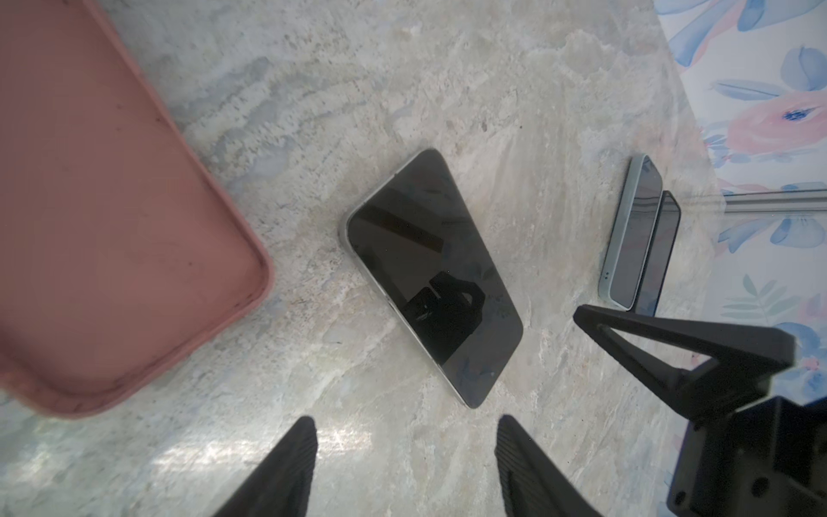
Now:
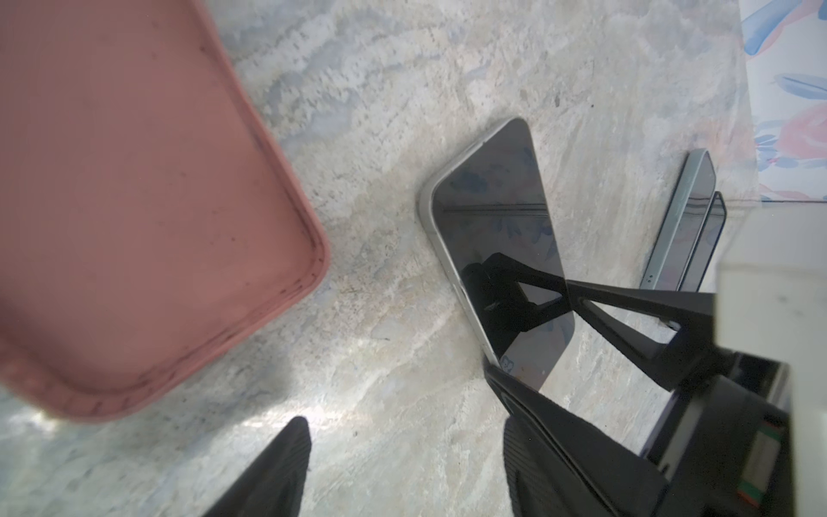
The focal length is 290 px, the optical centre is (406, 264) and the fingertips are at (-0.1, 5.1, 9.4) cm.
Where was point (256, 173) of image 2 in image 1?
[208, 210]
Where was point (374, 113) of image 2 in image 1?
[310, 153]
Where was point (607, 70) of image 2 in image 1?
[532, 95]
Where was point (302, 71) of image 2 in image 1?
[243, 126]
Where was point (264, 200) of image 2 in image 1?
[215, 231]
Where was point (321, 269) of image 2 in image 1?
[268, 285]
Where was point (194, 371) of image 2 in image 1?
[161, 374]
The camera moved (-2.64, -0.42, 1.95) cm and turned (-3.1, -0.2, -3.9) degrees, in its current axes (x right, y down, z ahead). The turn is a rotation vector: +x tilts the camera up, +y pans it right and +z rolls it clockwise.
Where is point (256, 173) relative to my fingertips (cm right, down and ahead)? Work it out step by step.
Match in image 1: (208, 210)
Lens distortion: small
Corrected for the turn = (208, 210) rotated by (3.1, 0.2, 3.9) degrees = (212, 180)
Disparity in x = 212 - 256 = -44 px
Pixels from centre = 212 - 406 = -194 px
Depth = (focal length * move right - pixels from centre * move ahead) / disparity = (290 * (-2.64) - (-194) * 1.95) / (-44) = (-765.6 - (-378.3)) / (-44) = -387.3 / (-44) = 8.8 cm
Right of the camera: about -4.6 cm
Down from the camera: about -2.6 cm
Offset = (right, down, depth) - fingertips = (-4.6, -2.6, 8.8) - (-0.1, 5.1, 9.4) = (-4.5, -7.7, -0.6) cm
Between the fingers? no
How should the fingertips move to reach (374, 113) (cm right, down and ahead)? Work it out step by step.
Match in image 1: (310, 153)
Lens distortion: small
Corrected for the turn = (310, 153) rotated by (3.1, 0.2, 3.9) degrees = (317, 128)
Disparity in x = 317 - 374 = -57 px
Pixels from centre = 317 - 406 = -89 px
Depth = (focal length * move right - pixels from centre * move ahead) / disparity = (290 * (-2.64) - (-89) * 1.95) / (-57) = (-765.6 - (-173.55)) / (-57) = -592.05 / (-57) = 10.4 cm
Right of the camera: about -1.1 cm
Down from the camera: about -5.1 cm
Offset = (right, down, depth) - fingertips = (-1.1, -5.1, 10.4) - (-0.1, 5.1, 9.4) = (-1.0, -10.2, 1.0) cm
Between the fingers? no
